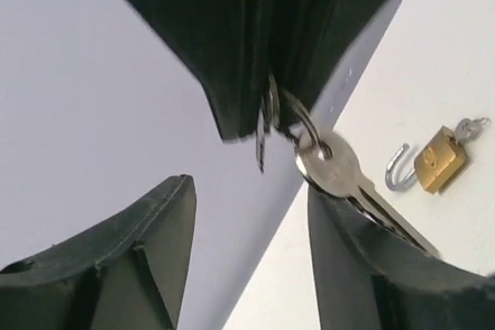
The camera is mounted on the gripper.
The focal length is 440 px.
[request] Which side of the square brass padlock is the midpoint between the small silver key at (329, 166) and the square brass padlock, left or right?
[reply] left
[request] Suppose someone insists the small silver key at (329, 166) is not closer to the camera than the square brass padlock. Are they wrong or right?
[reply] wrong
[request] If the small silver key at (329, 166) and the square brass padlock were packed into a tray keeping their left-to-right order from the photo, which end would the square brass padlock go in, right or left?
[reply] right
[request] If a robot cleared objects in order of distance from the camera, farthest first, would the square brass padlock be cleared before the small silver key at (329, 166)?
[reply] yes
